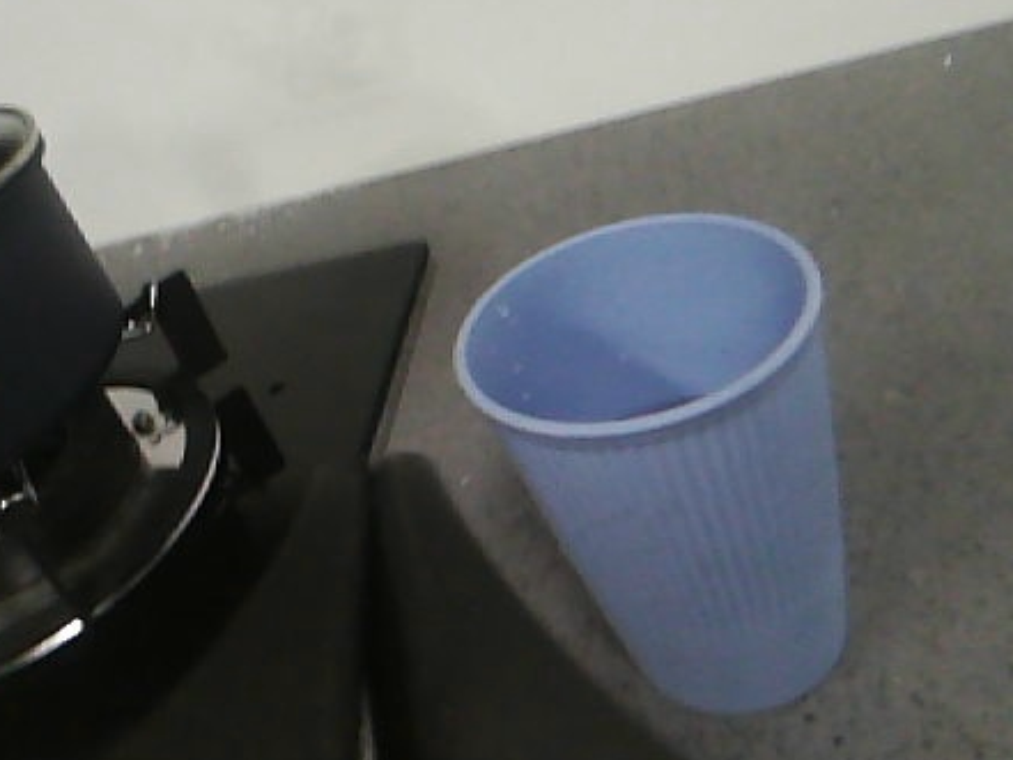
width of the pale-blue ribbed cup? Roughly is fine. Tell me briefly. Looks like 3 inches.
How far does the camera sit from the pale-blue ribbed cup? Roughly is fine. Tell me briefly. Looks like 12 inches.
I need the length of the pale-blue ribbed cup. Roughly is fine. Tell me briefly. About 5 inches, I think.
